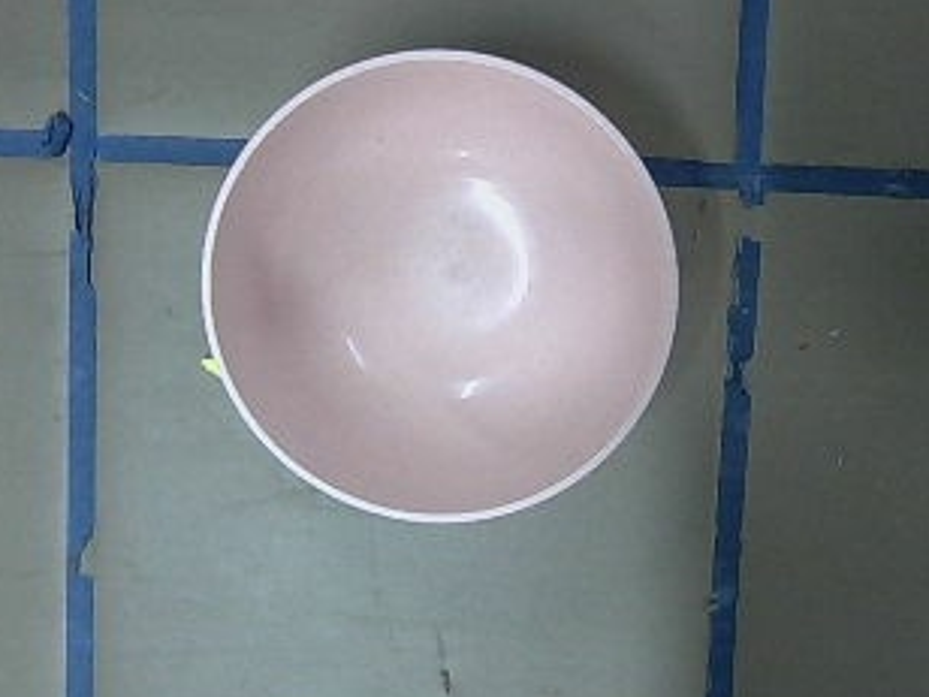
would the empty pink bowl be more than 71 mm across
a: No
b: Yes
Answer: b: Yes
